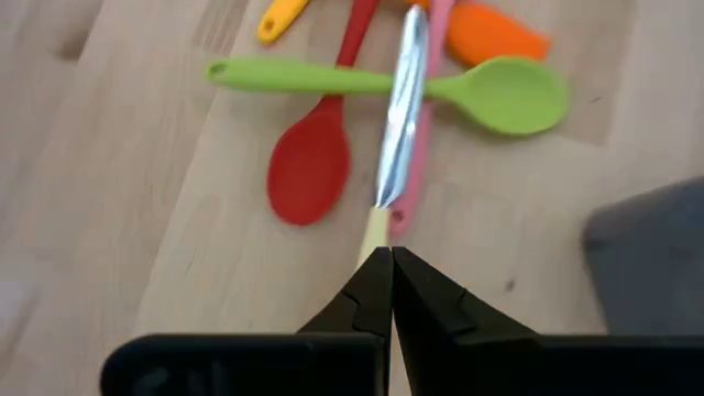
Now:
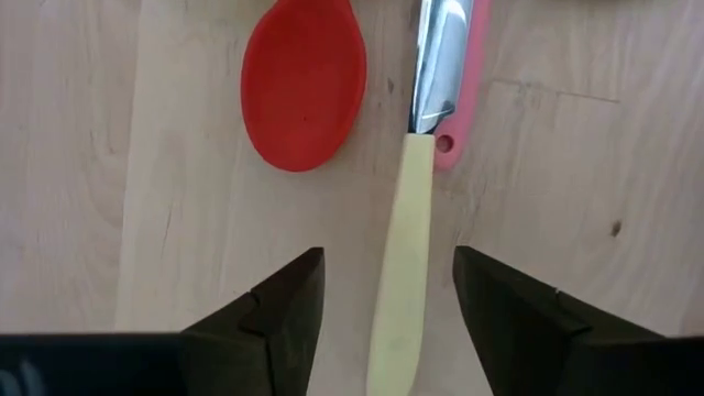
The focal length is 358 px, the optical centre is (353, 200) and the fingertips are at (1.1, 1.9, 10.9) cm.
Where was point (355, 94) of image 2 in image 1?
[341, 180]
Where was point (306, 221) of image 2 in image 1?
[298, 259]
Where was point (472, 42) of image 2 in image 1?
[416, 152]
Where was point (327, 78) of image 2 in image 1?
[324, 169]
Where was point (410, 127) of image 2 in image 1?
[375, 201]
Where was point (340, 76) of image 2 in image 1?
[333, 168]
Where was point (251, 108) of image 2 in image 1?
[272, 183]
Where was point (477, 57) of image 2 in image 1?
[420, 165]
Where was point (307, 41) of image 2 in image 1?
[314, 145]
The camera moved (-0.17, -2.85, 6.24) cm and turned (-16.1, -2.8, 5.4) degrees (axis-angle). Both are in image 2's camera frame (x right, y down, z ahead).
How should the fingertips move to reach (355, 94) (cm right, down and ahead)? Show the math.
In image 1: (341, 180)
Lens distortion: small, but the shift is too small to rely on once the turn is undone
Depth ≈ 12.9 cm
Right of the camera = (x - centre x) · depth / focal length = (355 - 353) · 12.9 / 358 = 0.1 cm
Down from the camera = (y - centre y) · depth / focal length = (94 - 200) · 12.9 / 358 = -3.8 cm
Offset = (right, down, depth) - fingertips = (0.1, -3.8, 12.9) - (1.1, 1.9, 10.9) = (-1.0, -5.7, 2.0) cm
Between the fingers? no
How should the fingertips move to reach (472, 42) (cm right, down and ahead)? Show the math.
In image 1: (416, 152)
Lens distortion: small
With the camera's turn undone = (416, 152) rotated by (16.1, 2.8, -5.4) degrees = (430, 34)
Disparity in x = 430 - 472 = -42 px
Pixels from centre = 430 - 353 = 77 px
Depth = (focal length · move right - pixels from centre · move ahead) / disparity = (358 · (-0.17) - 77 · 6.24) / (-42) = (-60.86 - 480.48) / (-42) = -541.34 / (-42) = 12.9 cm
Right of the camera = (x - centre x) · depth / focal length = (472 - 353) · 12.9 / 358 = 4.3 cm
Down from the camera = (y - centre y) · depth / focal length = (42 - 200) · 12.9 / 358 = -5.7 cm
Offset = (right, down, depth) - fingertips = (4.3, -5.7, 12.9) - (1.1, 1.9, 10.9) = (3.2, -7.6, 2.0) cm
Between the fingers? no
